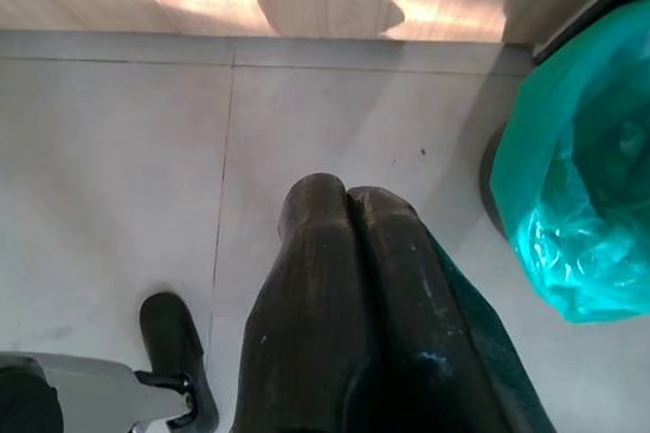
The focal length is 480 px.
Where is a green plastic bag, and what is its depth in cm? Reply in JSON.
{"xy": [602, 166], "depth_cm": 48.6}
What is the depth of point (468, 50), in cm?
64.2
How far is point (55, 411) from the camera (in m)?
0.321
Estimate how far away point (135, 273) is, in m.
0.655
